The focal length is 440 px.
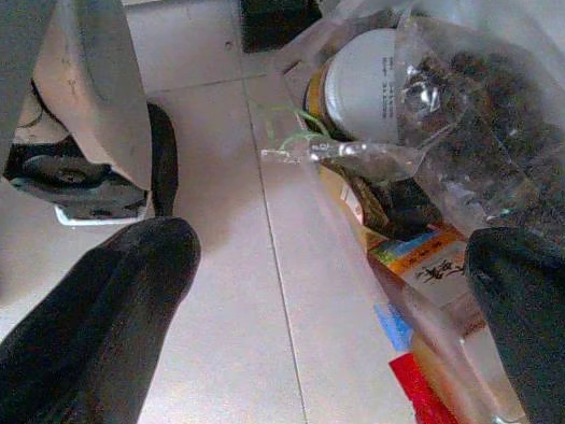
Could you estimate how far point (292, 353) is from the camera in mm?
612

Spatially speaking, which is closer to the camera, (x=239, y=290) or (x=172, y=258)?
(x=172, y=258)

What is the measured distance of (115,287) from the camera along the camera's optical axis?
0.067 meters

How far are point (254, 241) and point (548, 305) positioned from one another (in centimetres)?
53.8

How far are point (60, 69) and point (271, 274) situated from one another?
480 millimetres

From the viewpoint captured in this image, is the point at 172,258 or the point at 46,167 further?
the point at 46,167

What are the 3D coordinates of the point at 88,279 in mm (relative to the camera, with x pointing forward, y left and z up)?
(69, 31, -11)

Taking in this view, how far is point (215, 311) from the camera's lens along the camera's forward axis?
0.603 m

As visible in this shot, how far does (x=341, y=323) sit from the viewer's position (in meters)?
0.612

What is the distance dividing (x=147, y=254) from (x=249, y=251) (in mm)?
530

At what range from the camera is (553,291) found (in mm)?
73

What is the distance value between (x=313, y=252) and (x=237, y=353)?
176 millimetres

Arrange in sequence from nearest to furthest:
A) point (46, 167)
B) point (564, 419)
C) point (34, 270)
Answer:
point (564, 419) → point (46, 167) → point (34, 270)

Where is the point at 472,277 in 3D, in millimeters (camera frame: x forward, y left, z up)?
(101, -44, -15)

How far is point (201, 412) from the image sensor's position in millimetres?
604

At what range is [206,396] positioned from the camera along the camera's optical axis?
605mm

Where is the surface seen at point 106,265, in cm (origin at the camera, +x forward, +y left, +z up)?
(7.2, 2.9, -0.9)

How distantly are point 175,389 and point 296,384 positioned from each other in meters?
0.167

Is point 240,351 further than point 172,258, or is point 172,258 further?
point 240,351

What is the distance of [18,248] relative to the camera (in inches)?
21.75

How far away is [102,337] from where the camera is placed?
61 millimetres

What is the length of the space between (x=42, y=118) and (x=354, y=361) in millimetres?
531

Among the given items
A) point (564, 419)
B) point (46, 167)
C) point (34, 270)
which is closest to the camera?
point (564, 419)
